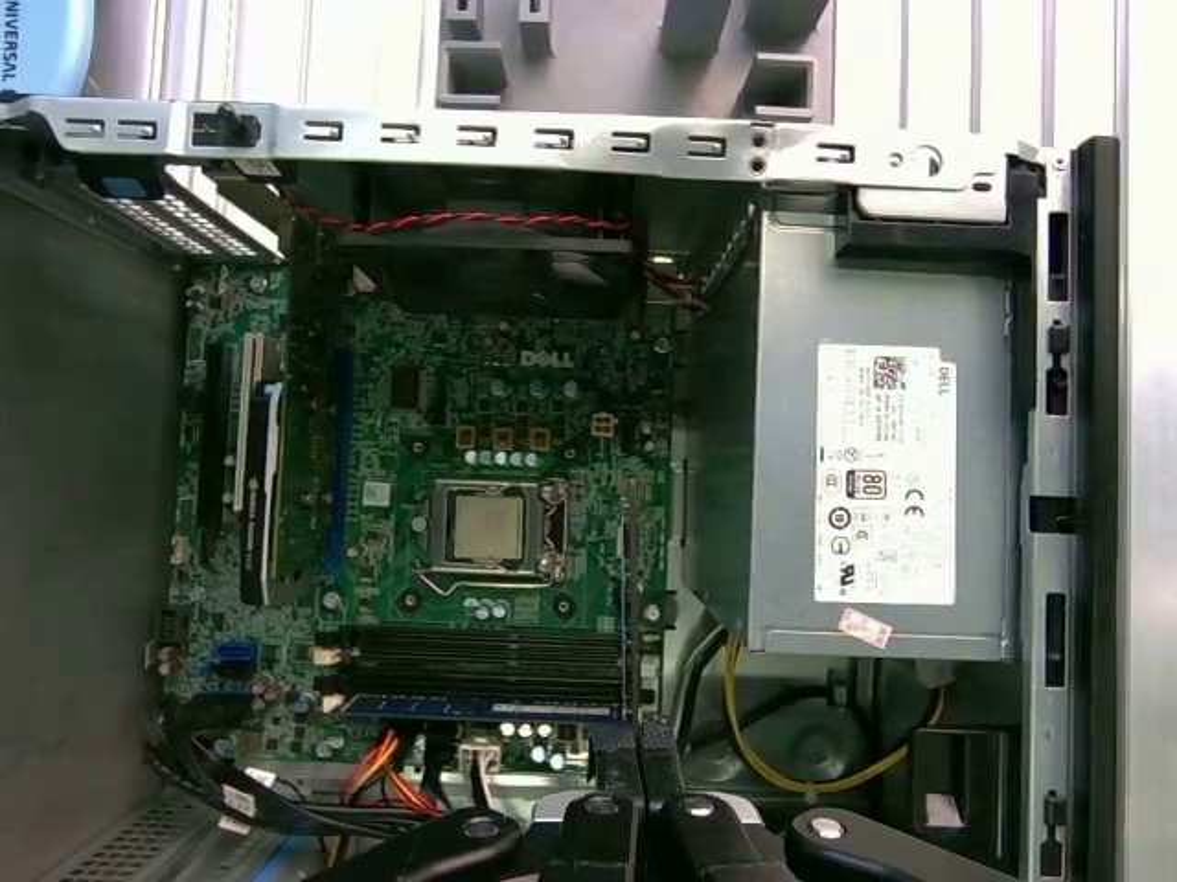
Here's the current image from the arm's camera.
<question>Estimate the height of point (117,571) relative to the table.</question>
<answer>0.046 m</answer>
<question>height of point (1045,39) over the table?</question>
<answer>0.000 m</answer>
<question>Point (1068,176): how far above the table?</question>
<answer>0.163 m</answer>
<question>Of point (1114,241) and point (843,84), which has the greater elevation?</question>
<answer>Point (1114,241)</answer>
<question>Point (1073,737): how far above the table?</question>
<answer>0.162 m</answer>
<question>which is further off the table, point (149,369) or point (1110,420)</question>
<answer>Point (1110,420)</answer>
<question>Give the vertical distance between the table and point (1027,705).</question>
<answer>0.159 m</answer>
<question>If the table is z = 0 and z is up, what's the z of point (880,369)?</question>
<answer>0.153 m</answer>
